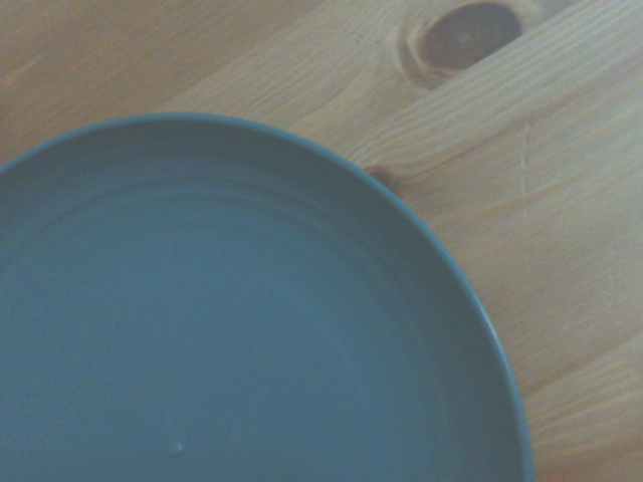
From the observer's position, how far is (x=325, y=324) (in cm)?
18.4

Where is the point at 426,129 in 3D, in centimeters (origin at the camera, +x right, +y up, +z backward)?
(3.2, 3.4, -18.5)

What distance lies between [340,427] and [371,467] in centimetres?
1.4

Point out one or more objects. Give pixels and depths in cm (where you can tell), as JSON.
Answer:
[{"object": "dark knot", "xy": [471, 30], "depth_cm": 18.8}, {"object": "plate", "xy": [220, 321]}]

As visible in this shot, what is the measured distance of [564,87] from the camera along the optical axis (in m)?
0.179

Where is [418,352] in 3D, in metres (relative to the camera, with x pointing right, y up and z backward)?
(0.028, -0.032, -0.177)

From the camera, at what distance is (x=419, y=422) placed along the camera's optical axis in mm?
174

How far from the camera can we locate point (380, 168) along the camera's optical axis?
0.186 metres

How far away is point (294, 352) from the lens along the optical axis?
185mm

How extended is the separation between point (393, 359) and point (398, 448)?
25 millimetres

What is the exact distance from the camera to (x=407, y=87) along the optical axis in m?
0.190

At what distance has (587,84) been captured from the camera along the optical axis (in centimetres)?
17.7

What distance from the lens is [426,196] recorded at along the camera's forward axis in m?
0.181

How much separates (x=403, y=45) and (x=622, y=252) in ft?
0.294
